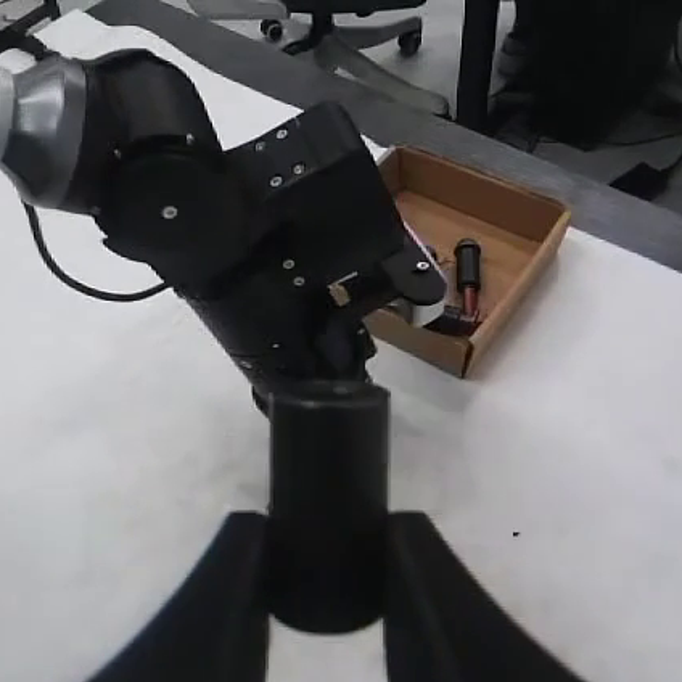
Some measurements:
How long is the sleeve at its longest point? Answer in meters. 0.036 metres
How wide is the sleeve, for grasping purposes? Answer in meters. 0.017 metres
